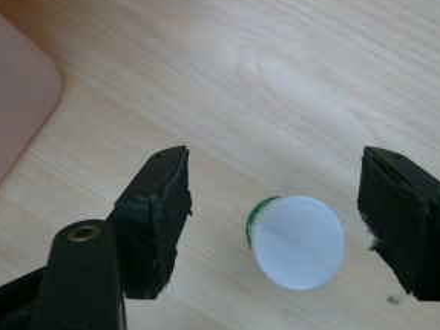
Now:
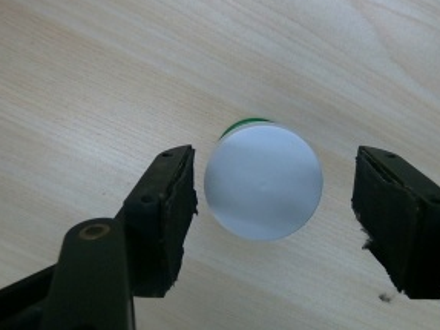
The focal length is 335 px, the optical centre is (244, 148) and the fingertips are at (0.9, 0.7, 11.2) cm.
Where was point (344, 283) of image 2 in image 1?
out of view
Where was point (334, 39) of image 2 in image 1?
[344, 141]
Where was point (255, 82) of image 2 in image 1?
[282, 168]
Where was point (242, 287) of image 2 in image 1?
out of view
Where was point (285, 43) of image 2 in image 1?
[307, 141]
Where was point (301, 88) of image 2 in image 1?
[318, 175]
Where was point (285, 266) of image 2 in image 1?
out of view
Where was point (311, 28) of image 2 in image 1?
[327, 131]
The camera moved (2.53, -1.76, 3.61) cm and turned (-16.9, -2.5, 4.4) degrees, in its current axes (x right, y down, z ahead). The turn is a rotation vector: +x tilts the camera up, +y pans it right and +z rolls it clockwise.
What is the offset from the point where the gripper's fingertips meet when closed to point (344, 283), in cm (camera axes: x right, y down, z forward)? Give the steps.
Match in image 1: out of view, so can't triangulate
Depth ≈ 17.5 cm
Right of the camera = (x - centre x) * depth / focal length = (344 - 244) * 17.5 / 335 = 5.2 cm
Down from the camera = (y - centre y) * depth / focal length = (283 - 148) * 17.5 / 335 = 7.1 cm
Offset = (right, down, depth) - fingertips = (5.2, 7.1, 17.5) - (0.9, 0.7, 11.2) = (4.3, 6.4, 6.3) cm
Between the fingers? no
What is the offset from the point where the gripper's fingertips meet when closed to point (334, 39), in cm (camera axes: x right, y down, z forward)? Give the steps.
Match in image 1: (344, 141)
Lens distortion: small
Corrected for the turn = (344, 141) rotated by (16.9, 2.5, -4.4) degrees = (361, 29)
Shift in x = 361 - 334 = 27 px
Pixels from centre = 361 - 244 = 117 px
Depth = (focal length * move right - pixels from centre * move ahead) / shift = (335 * 2.53 - 117 * 3.61) / 27 = (847.55 - 422.37) / 27 = 425.18 / 27 = 15.7 cm
Right of the camera = (x - centre x) * depth / focal length = (334 - 244) * 15.7 / 335 = 4.2 cm
Down from the camera = (y - centre y) * depth / focal length = (39 - 148) * 15.7 / 335 = -5.1 cm
Offset = (right, down, depth) - fingertips = (4.2, -5.1, 15.7) - (0.9, 0.7, 11.2) = (3.3, -5.8, 4.5) cm
Between the fingers? no
